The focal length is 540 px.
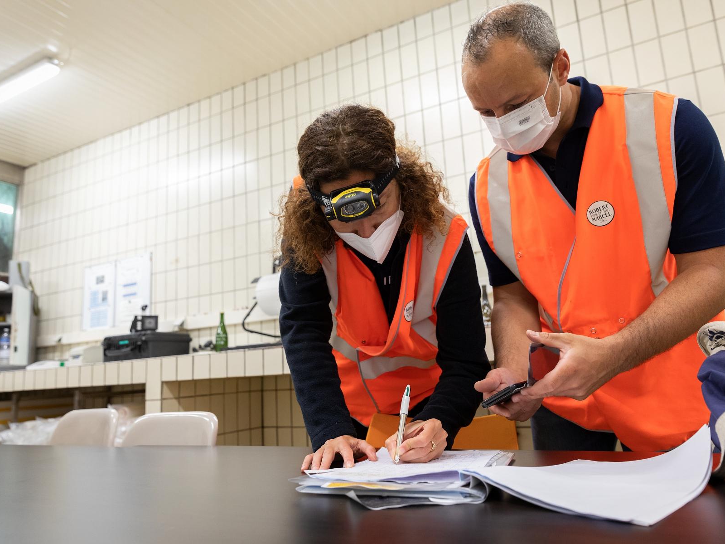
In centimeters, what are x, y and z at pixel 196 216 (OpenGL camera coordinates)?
(-135, 45, -447)

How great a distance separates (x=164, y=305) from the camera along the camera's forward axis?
4.51 metres

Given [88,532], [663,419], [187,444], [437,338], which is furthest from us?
[187,444]

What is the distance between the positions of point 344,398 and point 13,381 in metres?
3.32

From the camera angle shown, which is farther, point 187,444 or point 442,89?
point 442,89

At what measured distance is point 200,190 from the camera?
14.7 ft

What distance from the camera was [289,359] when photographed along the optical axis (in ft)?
4.12

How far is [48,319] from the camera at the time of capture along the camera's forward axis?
17.1 ft

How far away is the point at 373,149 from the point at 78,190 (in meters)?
5.08

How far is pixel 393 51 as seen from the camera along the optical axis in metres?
3.75

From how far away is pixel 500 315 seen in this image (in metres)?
1.32

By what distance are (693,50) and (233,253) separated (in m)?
3.23

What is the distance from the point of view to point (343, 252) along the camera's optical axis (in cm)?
131

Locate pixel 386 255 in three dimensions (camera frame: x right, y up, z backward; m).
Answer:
(0.06, 0.04, -1.29)

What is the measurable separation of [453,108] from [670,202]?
8.29ft

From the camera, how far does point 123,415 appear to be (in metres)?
3.36

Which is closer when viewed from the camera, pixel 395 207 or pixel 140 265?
pixel 395 207

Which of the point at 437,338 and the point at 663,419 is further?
the point at 437,338

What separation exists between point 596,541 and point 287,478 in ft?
1.69

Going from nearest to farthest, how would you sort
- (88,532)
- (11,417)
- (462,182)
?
(88,532), (462,182), (11,417)

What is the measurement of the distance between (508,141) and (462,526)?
0.93 meters

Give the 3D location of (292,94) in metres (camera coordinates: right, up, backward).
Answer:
(-0.54, 1.36, -4.20)

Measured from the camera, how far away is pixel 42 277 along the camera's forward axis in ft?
17.7
